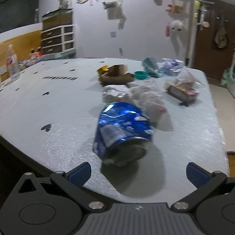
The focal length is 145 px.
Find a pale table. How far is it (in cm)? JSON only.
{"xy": [42, 105], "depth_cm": 34.5}
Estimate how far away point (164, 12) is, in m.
0.865
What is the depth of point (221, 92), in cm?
231.5
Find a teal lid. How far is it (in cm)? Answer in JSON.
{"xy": [141, 75], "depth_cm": 47.9}
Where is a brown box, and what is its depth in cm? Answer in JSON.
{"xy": [116, 74], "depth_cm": 43.4}
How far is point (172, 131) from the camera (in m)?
0.272
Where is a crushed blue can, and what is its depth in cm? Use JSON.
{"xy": [122, 133], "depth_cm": 17.6}
